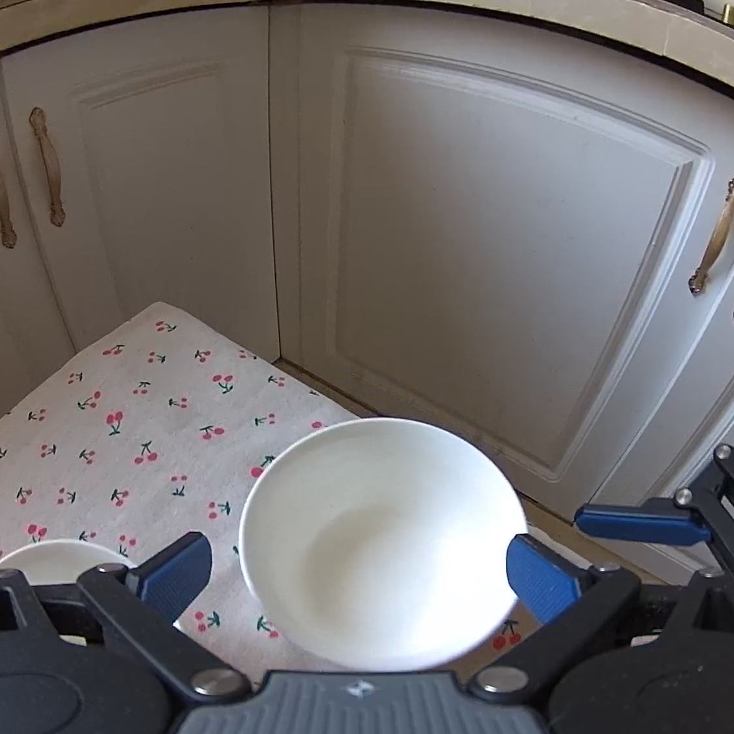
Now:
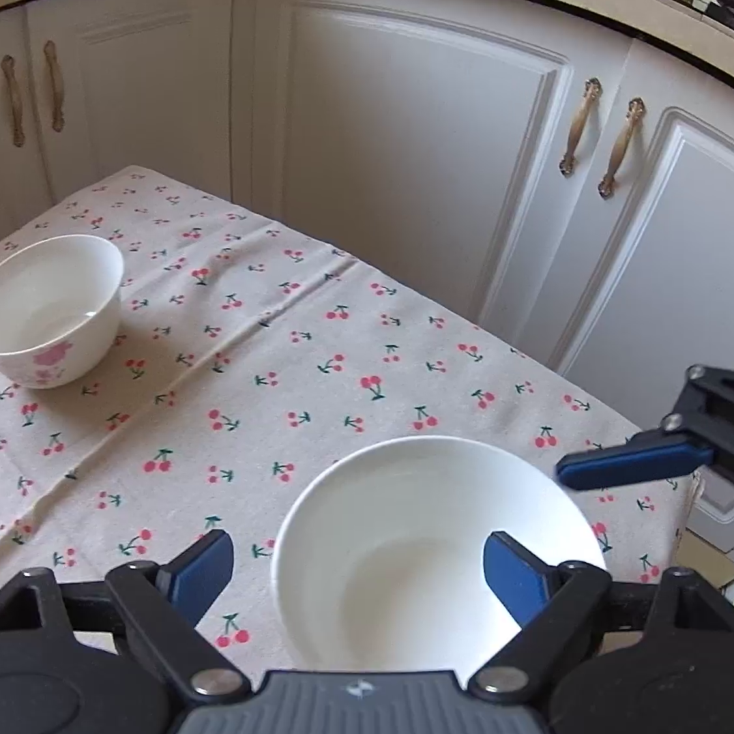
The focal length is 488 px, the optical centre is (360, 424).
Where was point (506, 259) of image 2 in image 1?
[612, 382]
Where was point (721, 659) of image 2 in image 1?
on the gripper
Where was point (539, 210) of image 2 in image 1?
[659, 332]
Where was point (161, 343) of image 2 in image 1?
hidden
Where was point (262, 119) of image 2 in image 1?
[312, 196]
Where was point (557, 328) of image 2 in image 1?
[663, 460]
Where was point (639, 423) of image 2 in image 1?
out of view
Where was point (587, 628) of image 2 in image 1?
on the gripper
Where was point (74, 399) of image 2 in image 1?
out of view
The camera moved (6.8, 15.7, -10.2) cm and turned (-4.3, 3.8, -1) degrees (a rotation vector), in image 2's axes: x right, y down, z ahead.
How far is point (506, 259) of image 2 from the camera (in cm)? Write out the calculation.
In image 1: (612, 382)
Lens distortion: too large to triangulate
Depth ≈ 67.8 cm
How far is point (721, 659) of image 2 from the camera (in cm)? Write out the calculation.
In image 1: it moves with the camera, so can't triangulate
Depth ≈ 5.3 cm
